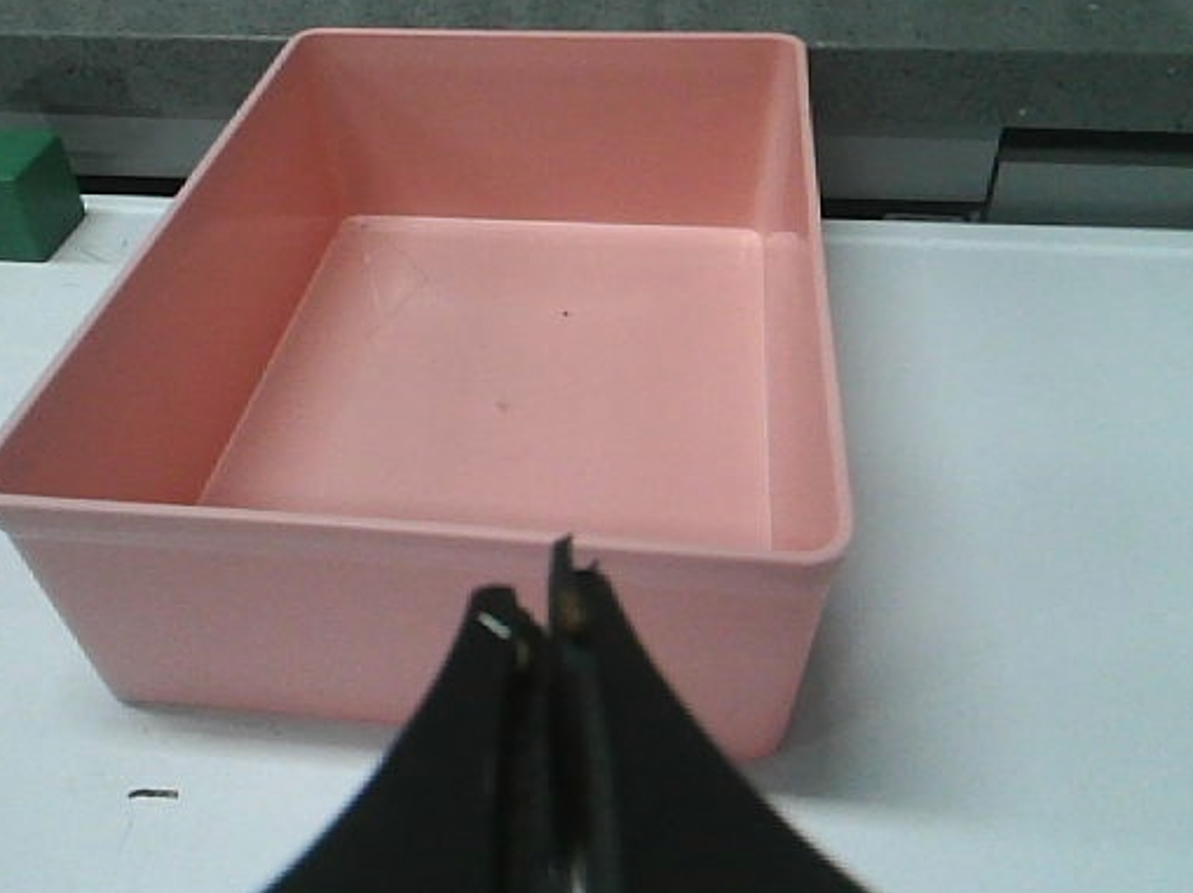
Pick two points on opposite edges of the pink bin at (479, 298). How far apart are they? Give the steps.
Real size ≈ 23.6 cm
Opposite edges: (37, 386), (836, 397)
Size in the image = sqrt((836 - 37)^2 + (397 - 386)^2) = 799 px
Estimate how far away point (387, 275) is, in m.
0.563
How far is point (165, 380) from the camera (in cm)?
42.0
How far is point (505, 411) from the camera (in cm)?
48.1
